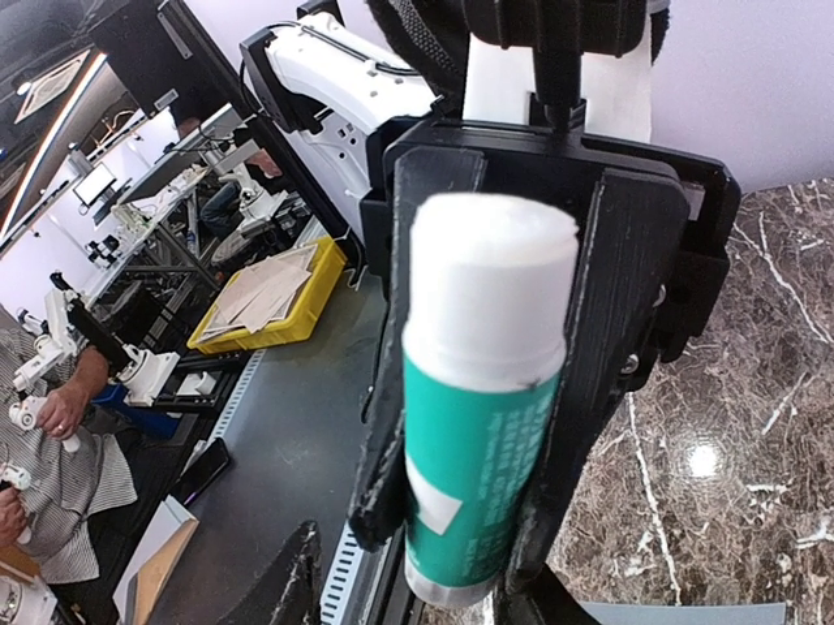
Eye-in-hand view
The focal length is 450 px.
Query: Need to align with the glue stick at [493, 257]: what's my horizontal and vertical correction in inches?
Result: Right by 0.3 inches and up by 2.9 inches.
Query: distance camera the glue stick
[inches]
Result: Around 1.6 inches.
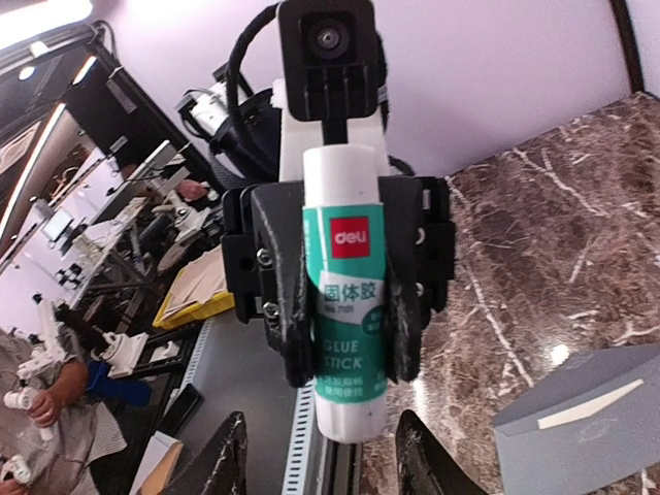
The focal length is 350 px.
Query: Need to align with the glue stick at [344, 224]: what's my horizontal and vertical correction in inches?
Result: Right by 0.2 inches and up by 2.3 inches.
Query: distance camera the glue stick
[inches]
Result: Around 3.1 inches.
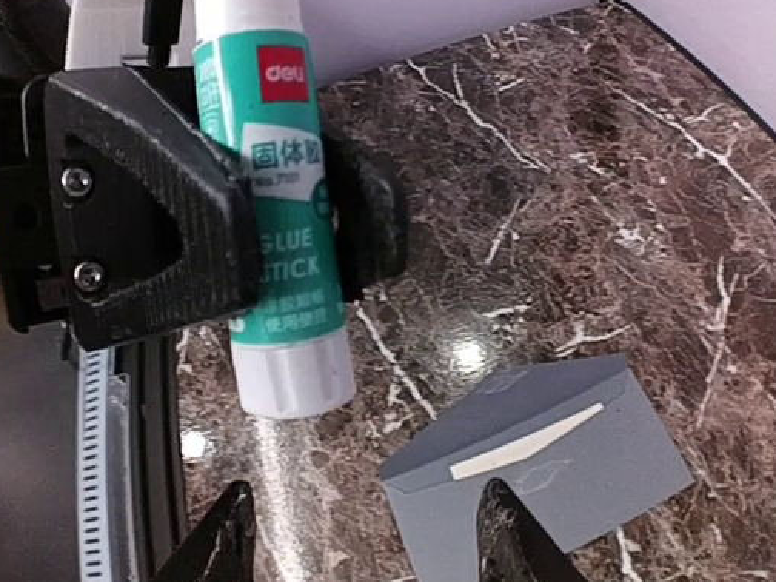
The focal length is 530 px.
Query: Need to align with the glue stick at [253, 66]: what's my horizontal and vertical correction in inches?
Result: Left by 0.7 inches and up by 3.1 inches.
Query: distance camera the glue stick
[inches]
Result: Around 3.0 inches.
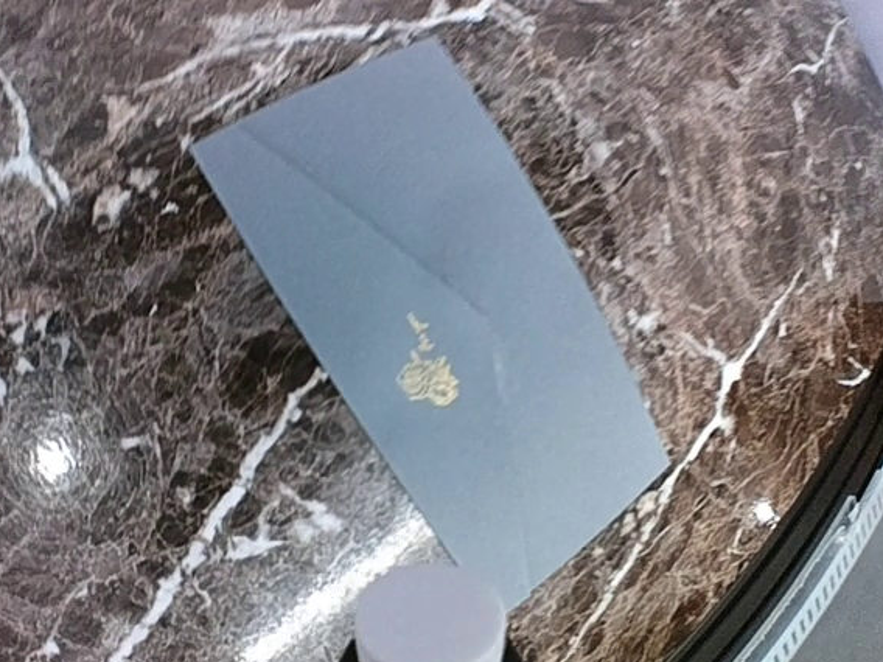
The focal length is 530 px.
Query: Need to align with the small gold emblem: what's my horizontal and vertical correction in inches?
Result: Left by 0.0 inches and up by 0.3 inches.
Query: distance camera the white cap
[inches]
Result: Around 2.5 inches.
